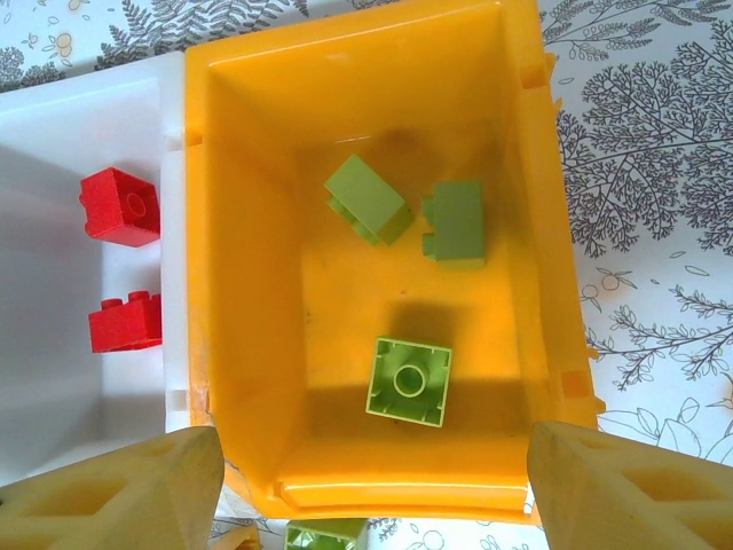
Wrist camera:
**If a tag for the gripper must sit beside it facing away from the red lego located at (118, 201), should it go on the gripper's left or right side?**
right

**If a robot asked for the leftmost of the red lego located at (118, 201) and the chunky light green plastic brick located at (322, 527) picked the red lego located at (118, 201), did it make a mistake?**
no

